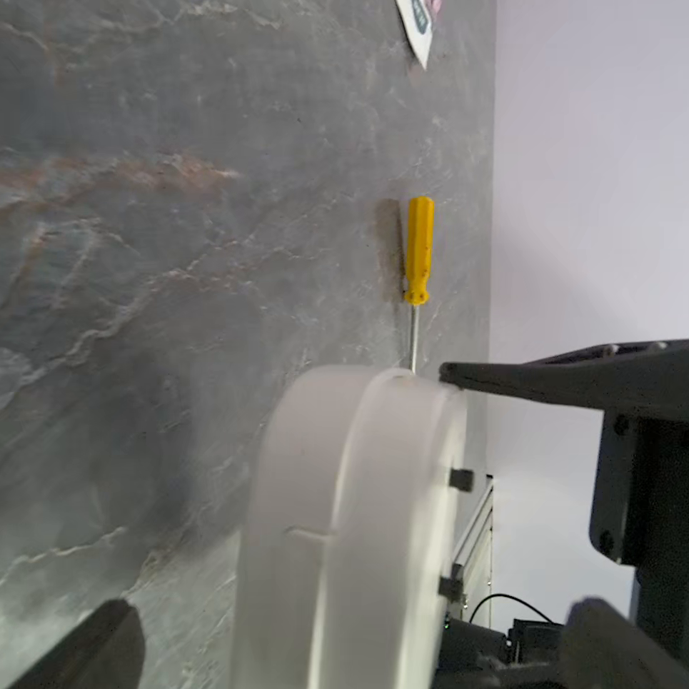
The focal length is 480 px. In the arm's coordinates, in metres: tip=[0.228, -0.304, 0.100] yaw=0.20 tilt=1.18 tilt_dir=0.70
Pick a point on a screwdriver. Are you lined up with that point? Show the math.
Screwdriver: pixel (423, 207)
Going straight down, the gripper lands at: (74, 552)
Offset right in the image ≈ 0.229 m
Offset up in the image ≈ 0.138 m
Image right, in the arm's axes = (cos(yaw), sin(yaw)) = (cos(0.20), sin(0.20)) = (0.980, 0.199)
Image up, in the arm's axes = (-sin(yaw), cos(yaw)) = (-0.199, 0.980)
Move = offset right * image right + offset up * image up = 0.229 * (0.980, 0.199) + 0.138 * (-0.199, 0.980) = (0.197, 0.181) m
New position = tip + move = (0.228, -0.304) + (0.197, 0.181) = (0.425, -0.123) m
Length of the move = sqrt(0.197^2 + 0.181^2) = 0.268 m
Lined up (within 0.02 m)? 0.268 >= 0.02, so no
